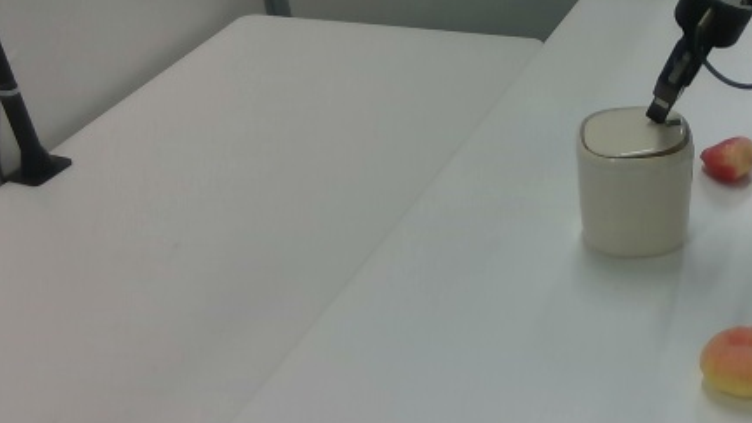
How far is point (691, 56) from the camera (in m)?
1.10
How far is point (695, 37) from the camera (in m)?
1.09
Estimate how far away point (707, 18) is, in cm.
107.4
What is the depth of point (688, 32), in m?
1.09
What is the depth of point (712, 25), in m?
1.08
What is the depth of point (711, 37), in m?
1.09
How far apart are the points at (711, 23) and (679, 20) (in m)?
0.04
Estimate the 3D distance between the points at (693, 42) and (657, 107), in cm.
10.9
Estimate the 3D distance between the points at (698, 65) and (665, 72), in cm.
4.7
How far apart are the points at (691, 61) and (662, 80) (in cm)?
3.6
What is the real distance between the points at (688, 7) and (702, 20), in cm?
2.0
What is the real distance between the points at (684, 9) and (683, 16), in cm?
0.7
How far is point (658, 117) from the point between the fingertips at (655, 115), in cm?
1.7
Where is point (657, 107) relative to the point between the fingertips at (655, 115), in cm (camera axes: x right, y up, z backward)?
-0.1, 0.6, 2.4
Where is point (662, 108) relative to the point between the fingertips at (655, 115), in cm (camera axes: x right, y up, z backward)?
0.5, 0.4, 2.5
